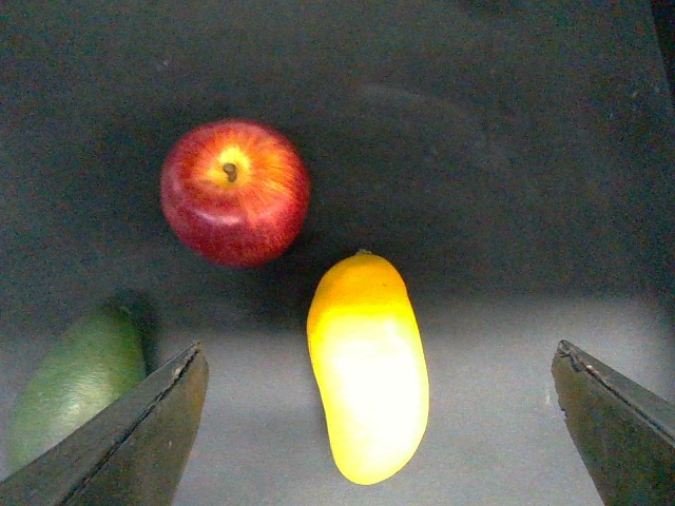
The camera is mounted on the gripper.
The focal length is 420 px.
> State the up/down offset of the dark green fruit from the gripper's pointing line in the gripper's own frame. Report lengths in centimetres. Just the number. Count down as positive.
7.7
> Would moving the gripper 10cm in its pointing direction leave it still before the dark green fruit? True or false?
false
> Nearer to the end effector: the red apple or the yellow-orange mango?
yellow-orange mango
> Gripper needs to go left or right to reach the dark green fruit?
left
